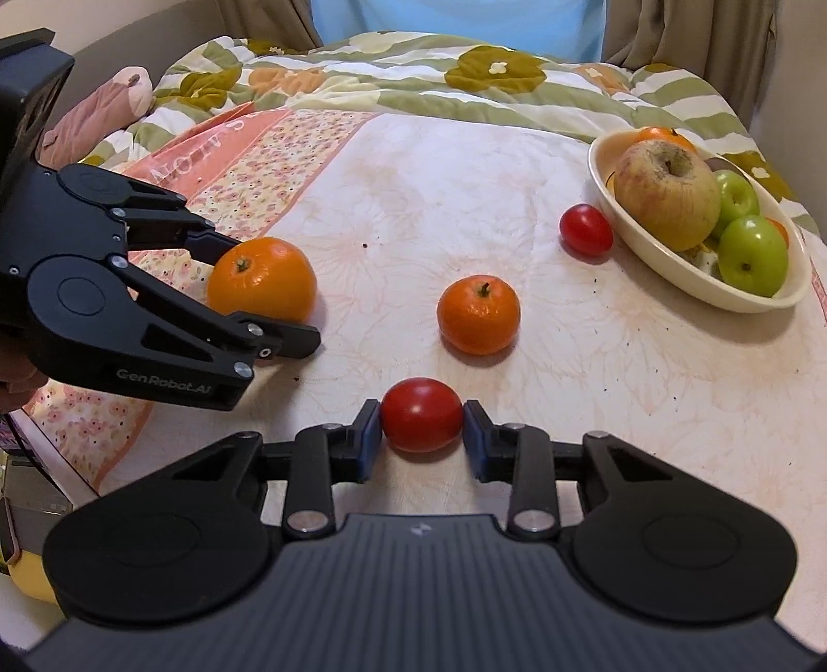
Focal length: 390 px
Drag the cream bowl near (672, 269) horizontally toward the nearest side edge of the frame. Which of its sides is at the back, right or left?
left
Which way do you tap the orange near (263, 279), left or right in this view, to open the gap between it and the small mandarin near (478, 316)?
left
If this image were projected onto a thin translucent screen, which side of the orange near (263, 279) would the red tomato near (421, 413) seem to be on, right or left, to someone standing beside the projector?
right
